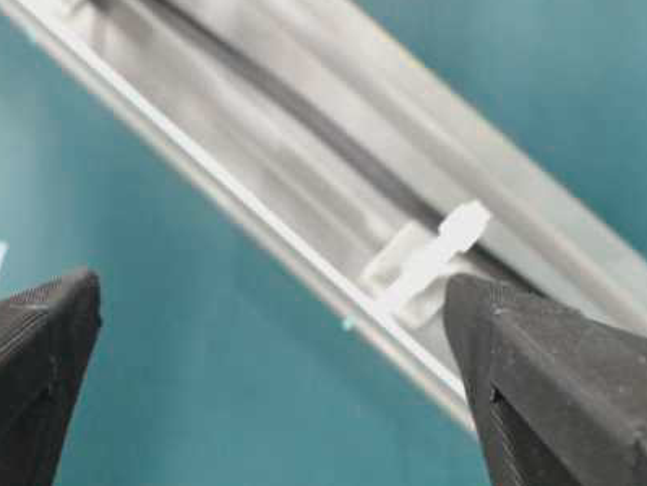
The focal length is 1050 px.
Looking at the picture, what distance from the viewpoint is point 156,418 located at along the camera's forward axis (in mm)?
278

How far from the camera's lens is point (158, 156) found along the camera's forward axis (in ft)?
0.964

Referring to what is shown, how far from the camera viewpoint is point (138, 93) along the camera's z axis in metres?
0.289

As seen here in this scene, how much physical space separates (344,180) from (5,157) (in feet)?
0.307

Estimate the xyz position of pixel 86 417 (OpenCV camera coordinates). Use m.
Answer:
(-0.062, 0.046, 0.275)

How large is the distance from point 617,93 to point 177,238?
13.7 centimetres

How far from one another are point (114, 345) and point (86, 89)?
0.239ft

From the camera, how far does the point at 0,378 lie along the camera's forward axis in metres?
0.107

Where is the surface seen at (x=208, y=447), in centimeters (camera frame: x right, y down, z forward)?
(-3.1, 5.4, 27.8)

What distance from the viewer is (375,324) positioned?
285 millimetres

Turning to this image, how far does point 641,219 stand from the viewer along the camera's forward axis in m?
0.309

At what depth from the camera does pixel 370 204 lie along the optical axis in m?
0.293

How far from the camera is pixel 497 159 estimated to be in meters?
0.296

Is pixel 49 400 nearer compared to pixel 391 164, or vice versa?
pixel 49 400

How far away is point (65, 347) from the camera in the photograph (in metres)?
0.136

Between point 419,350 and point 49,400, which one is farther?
point 419,350

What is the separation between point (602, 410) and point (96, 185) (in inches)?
8.53

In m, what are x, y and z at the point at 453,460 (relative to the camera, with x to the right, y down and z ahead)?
(0.035, 0.059, 0.286)

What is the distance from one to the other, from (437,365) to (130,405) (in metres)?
0.081

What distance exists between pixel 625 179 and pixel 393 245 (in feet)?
0.280

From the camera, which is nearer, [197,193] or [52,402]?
[52,402]
